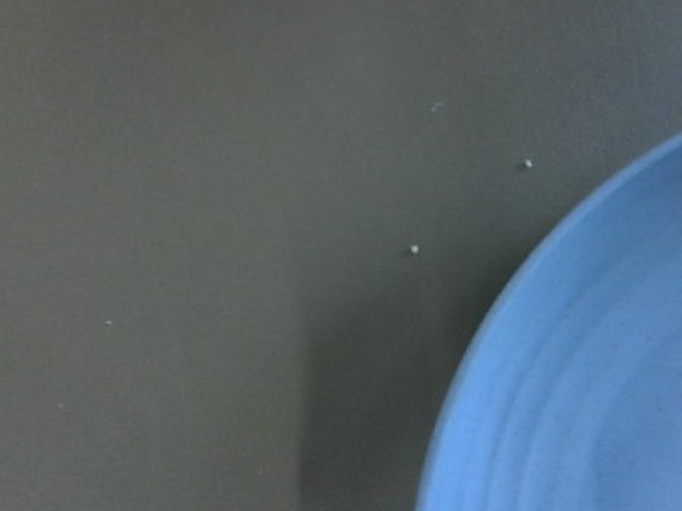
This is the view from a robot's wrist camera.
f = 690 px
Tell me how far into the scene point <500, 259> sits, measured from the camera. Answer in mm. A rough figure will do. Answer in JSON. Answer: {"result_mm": 180}
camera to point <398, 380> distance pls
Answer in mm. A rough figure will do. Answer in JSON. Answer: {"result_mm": 180}
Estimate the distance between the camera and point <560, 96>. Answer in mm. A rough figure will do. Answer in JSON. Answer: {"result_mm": 180}
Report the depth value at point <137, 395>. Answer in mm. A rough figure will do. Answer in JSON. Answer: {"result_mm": 178}
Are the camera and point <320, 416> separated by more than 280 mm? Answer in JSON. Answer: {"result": false}
